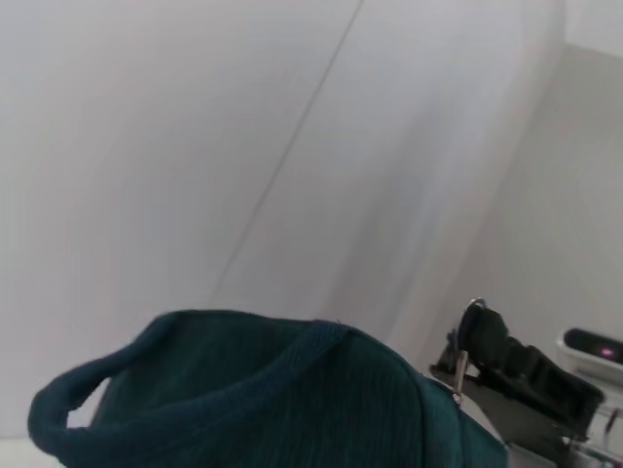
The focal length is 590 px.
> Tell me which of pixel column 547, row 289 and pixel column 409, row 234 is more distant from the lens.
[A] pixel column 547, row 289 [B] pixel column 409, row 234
A
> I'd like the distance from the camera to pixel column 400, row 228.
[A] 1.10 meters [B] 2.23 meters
A
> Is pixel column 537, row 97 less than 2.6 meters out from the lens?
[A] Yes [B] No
A
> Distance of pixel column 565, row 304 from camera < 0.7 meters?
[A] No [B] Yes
A
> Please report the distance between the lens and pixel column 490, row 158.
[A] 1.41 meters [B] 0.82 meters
A
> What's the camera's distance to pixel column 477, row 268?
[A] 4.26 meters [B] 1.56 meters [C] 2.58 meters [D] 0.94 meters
B
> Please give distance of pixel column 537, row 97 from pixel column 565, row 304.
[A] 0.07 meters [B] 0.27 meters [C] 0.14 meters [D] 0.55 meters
D
